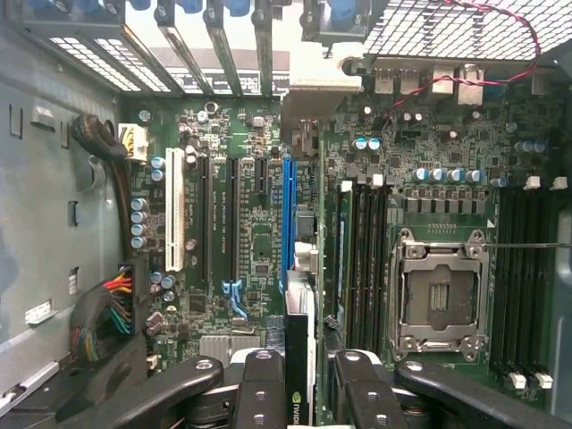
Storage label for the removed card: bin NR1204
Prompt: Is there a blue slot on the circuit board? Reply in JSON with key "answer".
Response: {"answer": "yes"}

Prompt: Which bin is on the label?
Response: The label says bin NR1204.

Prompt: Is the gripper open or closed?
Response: The gripper is closed around a thin dark card.

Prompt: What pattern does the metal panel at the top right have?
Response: It has a mesh pattern of many small holes.

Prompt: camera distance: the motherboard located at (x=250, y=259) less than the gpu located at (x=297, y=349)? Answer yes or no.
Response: no

